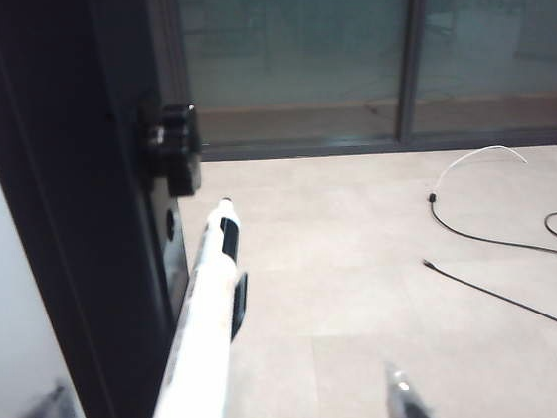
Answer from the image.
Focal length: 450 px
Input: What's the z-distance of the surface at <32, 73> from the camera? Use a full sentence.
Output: In this image, the depth of the surface at <32, 73> is roughly 0.3 feet.
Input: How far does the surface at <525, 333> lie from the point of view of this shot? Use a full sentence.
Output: The surface at <525, 333> lies at roughly 4.0 feet from the camera.
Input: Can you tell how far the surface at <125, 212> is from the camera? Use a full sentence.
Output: Along the camera's viewing axis, the surface at <125, 212> is 0.3 feet out.
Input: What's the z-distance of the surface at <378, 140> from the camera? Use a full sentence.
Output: The surface at <378, 140> lies at roughly 7.4 feet from the camera.
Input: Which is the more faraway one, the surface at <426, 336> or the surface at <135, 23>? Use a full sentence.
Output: Seen from the camera, of the surface at <426, 336> and the surface at <135, 23> the further one is the surface at <426, 336>.
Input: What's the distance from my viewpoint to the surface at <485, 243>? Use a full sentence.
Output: The picture puts the surface at <485, 243> at a depth of 5.2 feet.
